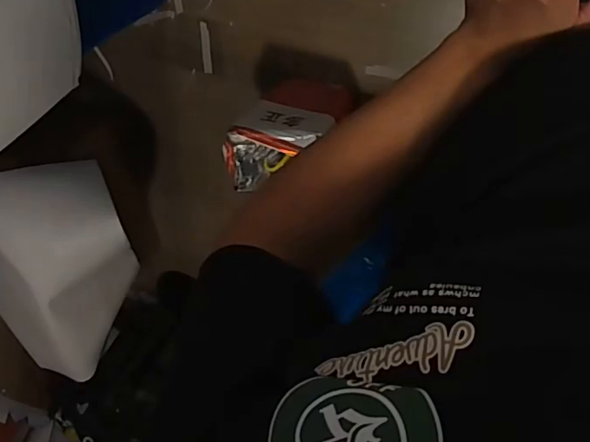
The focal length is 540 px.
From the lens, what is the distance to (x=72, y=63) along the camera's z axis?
1199 mm

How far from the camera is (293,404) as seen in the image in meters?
0.21

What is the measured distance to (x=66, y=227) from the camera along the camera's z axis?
1.56 meters

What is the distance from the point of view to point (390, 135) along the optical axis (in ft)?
1.19

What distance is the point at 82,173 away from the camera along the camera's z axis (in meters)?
1.68

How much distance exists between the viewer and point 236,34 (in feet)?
5.10

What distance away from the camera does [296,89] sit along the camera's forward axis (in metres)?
1.67

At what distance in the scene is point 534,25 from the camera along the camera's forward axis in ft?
1.05

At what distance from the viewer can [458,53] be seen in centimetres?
36.3
